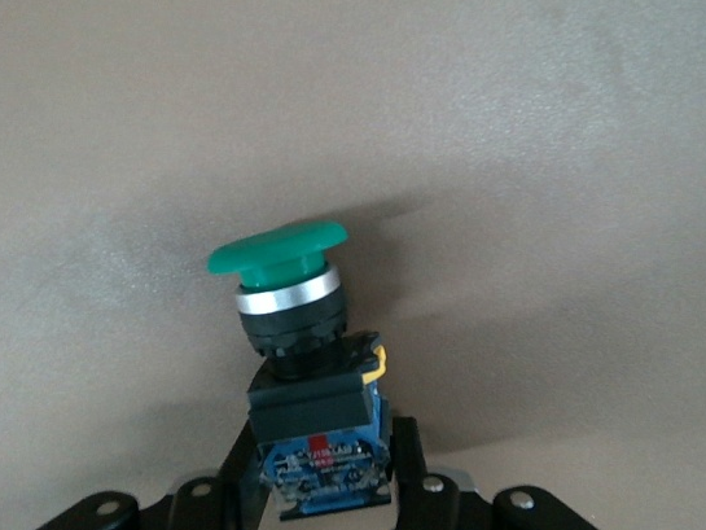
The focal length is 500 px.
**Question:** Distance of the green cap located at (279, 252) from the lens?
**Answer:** 124 millimeters

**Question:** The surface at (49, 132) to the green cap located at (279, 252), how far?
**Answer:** 98 millimeters

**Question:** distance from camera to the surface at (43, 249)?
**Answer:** 171 millimeters

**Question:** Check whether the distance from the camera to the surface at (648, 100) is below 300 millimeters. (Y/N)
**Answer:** Y

